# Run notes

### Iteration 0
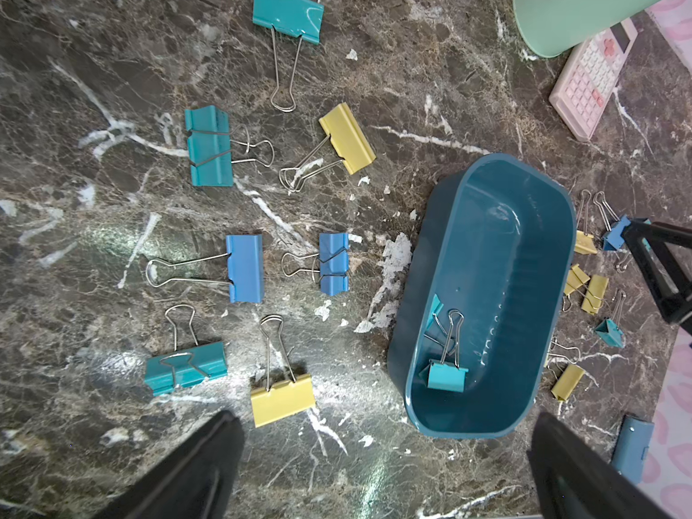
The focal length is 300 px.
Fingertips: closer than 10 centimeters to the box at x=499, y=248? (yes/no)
No


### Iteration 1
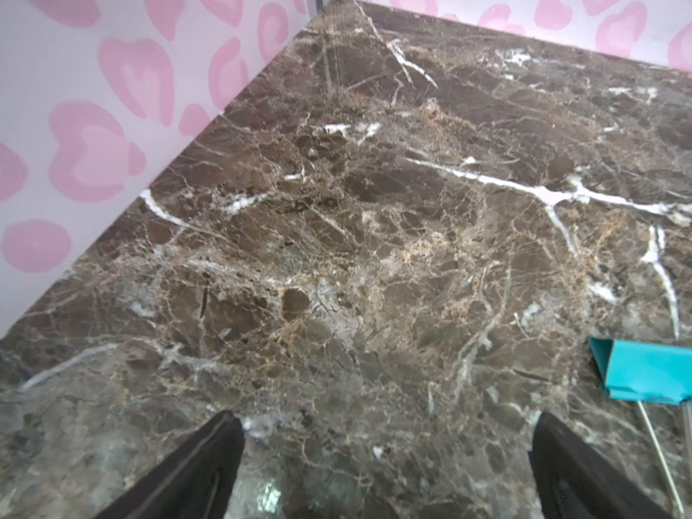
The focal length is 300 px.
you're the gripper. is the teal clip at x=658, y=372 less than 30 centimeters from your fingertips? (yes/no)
Yes

